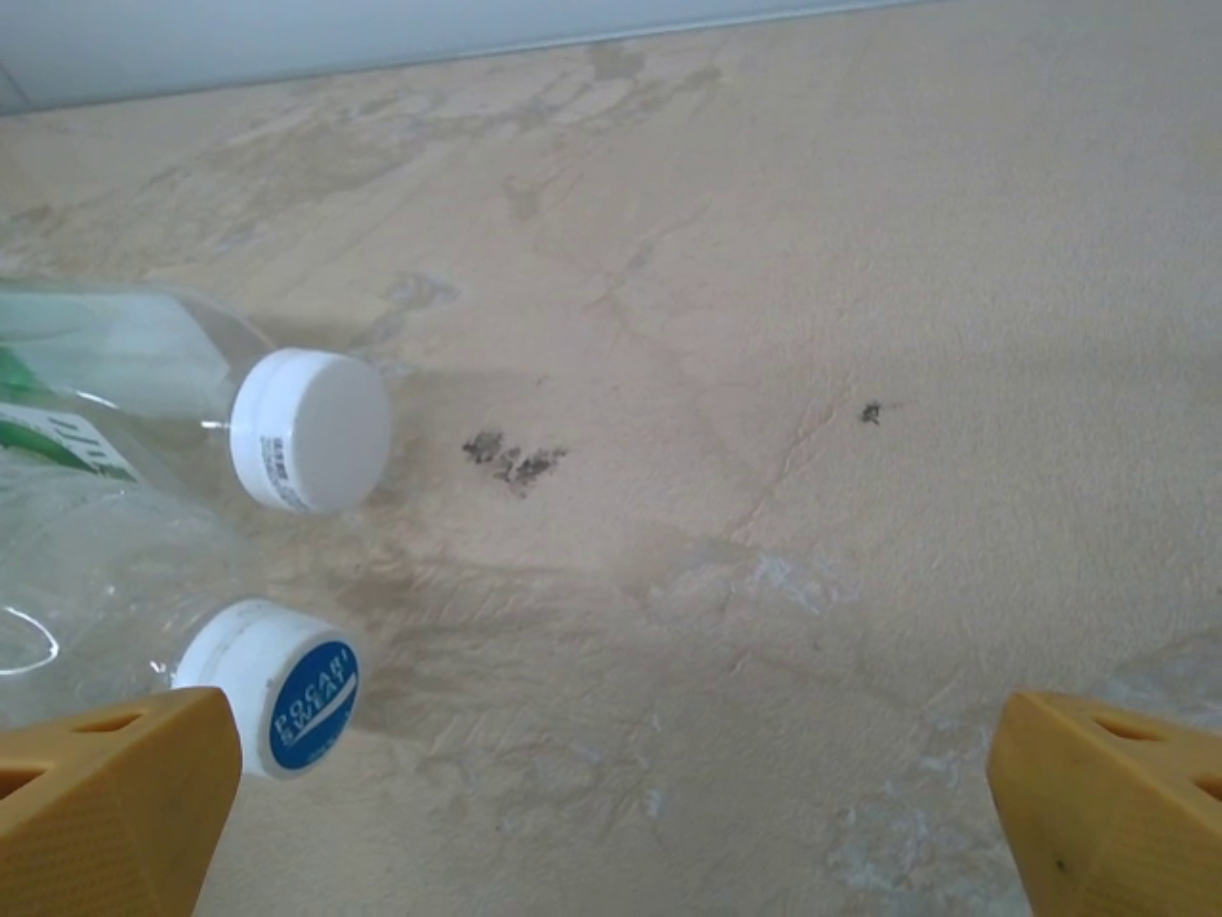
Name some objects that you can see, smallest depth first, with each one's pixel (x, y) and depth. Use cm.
clear plastic bottle: [111, 591], 14.7 cm
clear plastic bottle: [165, 388], 18.5 cm

